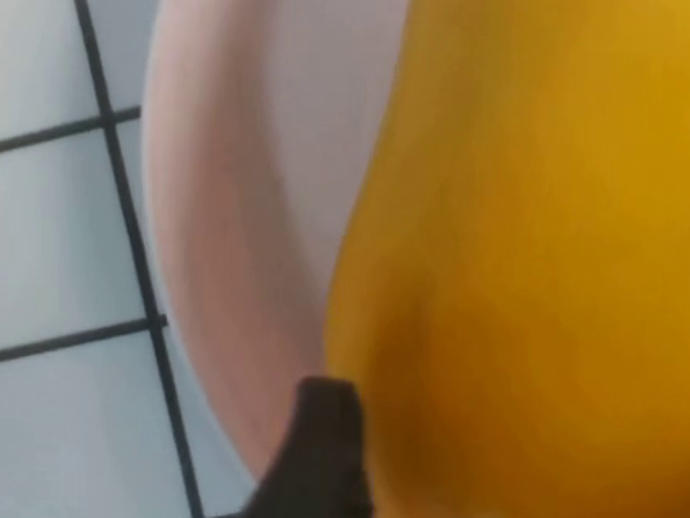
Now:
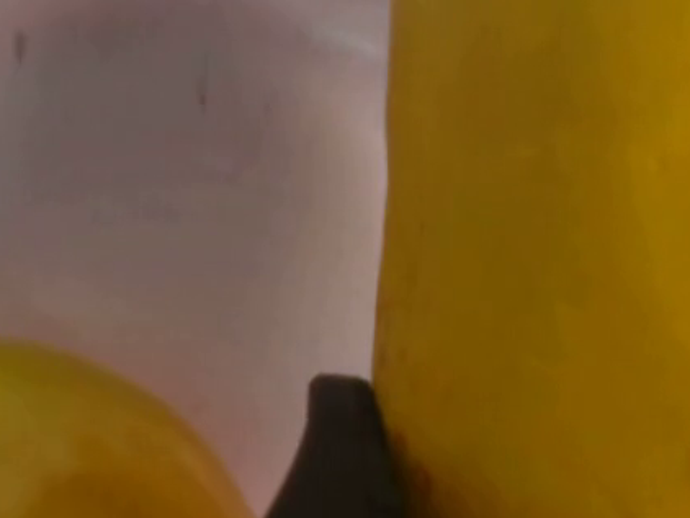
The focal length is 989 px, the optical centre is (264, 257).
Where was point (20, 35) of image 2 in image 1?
out of view
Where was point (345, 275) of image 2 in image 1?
out of view
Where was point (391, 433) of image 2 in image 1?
on the gripper
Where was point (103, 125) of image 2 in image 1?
out of view
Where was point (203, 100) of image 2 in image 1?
out of view
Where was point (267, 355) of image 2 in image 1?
out of view
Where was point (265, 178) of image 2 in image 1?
out of view
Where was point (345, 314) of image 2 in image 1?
out of view
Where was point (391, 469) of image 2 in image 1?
on the gripper
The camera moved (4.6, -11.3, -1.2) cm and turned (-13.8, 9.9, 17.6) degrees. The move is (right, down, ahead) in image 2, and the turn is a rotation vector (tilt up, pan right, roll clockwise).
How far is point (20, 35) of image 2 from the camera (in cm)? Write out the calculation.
In image 1: out of view, so can't triangulate
Depth ≈ 16.0 cm
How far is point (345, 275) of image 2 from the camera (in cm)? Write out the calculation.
In image 1: out of view, so can't triangulate
Depth ≈ 17.6 cm
